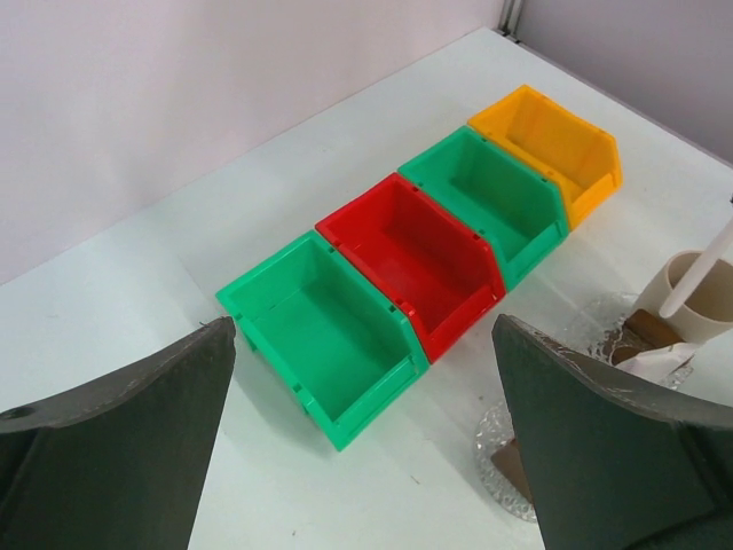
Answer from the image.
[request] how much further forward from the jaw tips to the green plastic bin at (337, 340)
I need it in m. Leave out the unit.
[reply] 0.178
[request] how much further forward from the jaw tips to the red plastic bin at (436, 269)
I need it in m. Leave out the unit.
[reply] 0.270
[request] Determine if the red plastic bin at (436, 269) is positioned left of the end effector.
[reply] nope
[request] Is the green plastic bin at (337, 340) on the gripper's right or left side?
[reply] left
